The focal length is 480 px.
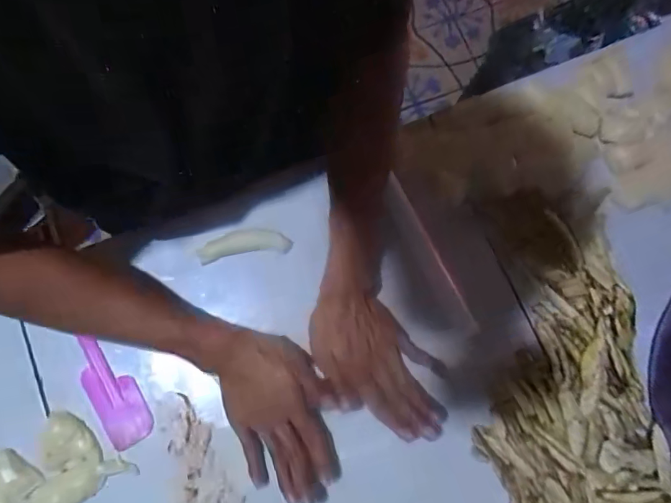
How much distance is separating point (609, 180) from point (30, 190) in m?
0.61

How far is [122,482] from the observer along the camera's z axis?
0.47 m

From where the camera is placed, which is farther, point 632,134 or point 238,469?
point 632,134

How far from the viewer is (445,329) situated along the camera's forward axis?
0.50 metres

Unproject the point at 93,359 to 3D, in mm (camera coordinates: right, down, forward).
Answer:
(-249, 111, 489)

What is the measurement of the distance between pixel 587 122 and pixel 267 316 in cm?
42.1

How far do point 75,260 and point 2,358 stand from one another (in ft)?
1.14

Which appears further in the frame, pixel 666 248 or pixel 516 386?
pixel 666 248

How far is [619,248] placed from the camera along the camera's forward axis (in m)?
0.58

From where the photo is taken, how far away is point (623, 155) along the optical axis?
1.786 feet

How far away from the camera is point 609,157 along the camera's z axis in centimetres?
55.2

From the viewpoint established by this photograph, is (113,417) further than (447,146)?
No

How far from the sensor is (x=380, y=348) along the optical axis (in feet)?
1.57

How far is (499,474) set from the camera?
18.42 inches

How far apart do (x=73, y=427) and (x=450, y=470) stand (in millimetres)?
376

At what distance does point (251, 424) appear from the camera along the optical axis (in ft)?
1.53

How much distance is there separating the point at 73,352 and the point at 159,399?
0.10m

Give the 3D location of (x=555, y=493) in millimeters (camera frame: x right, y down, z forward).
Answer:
(209, 229, 455)

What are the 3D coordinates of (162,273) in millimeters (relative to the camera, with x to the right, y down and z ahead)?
(-182, 23, 500)

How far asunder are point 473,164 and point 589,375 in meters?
0.25

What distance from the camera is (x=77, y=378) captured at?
483mm
